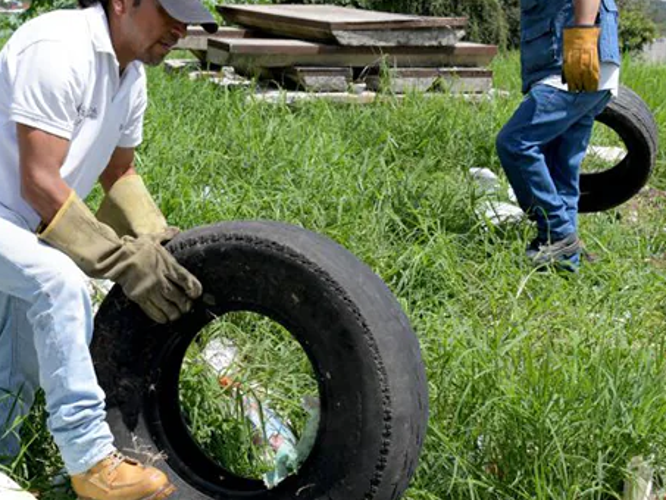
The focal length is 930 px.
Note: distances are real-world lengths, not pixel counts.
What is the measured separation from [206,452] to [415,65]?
5.86m

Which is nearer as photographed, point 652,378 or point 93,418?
point 93,418

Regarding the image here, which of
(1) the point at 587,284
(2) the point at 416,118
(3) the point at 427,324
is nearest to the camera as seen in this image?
(3) the point at 427,324

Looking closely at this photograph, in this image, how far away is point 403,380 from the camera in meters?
2.42

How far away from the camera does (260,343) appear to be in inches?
141

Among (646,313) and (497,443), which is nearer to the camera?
(497,443)

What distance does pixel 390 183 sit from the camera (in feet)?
17.5

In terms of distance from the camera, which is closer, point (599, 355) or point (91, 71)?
point (91, 71)

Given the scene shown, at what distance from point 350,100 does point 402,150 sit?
50.4 inches

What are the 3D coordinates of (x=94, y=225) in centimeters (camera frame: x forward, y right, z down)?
(248, -64, -7)

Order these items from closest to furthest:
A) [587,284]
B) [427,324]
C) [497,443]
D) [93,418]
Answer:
1. [93,418]
2. [497,443]
3. [427,324]
4. [587,284]

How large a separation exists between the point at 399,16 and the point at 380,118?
1718 mm

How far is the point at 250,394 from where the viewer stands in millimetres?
3151

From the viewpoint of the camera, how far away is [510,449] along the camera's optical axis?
2859 millimetres

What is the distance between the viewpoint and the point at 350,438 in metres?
2.44

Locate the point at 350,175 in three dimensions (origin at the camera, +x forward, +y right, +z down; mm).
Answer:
(5446, 101, -432)

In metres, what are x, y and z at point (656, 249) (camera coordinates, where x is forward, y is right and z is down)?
(5.47, 1.84, -0.01)

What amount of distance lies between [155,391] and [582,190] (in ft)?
12.4

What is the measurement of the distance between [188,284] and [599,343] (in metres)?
1.60

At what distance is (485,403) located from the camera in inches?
116

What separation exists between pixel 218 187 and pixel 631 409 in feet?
9.11

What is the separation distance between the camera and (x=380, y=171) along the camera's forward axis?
5.73 m

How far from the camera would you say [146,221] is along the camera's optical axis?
3030mm
